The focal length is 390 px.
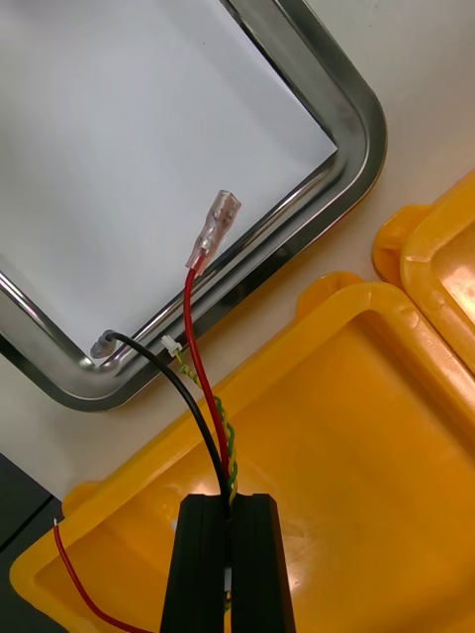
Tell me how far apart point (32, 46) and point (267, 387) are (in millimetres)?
232

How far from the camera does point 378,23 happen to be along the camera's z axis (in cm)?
21.5

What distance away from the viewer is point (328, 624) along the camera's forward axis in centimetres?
34.2

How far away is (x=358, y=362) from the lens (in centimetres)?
26.9

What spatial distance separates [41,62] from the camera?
221mm

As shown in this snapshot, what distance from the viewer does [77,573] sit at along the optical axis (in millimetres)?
279

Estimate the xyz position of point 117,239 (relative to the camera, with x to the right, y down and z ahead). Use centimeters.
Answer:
(-7.1, -4.9, 24.9)

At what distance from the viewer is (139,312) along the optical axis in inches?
10.37

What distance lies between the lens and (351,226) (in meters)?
0.247

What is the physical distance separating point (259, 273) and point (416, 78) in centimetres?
14.4

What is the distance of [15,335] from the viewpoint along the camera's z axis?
246mm

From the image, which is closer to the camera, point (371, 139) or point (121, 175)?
point (371, 139)

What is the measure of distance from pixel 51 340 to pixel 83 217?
8.6cm

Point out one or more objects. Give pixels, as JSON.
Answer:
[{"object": "clear end sleeve", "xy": [220, 224]}, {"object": "black cable", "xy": [167, 370]}]

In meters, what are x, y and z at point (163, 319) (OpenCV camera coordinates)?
(-0.044, 0.003, 0.262)

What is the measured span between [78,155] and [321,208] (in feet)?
0.485

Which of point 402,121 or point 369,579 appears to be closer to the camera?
point 402,121

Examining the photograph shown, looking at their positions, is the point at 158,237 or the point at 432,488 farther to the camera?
the point at 432,488
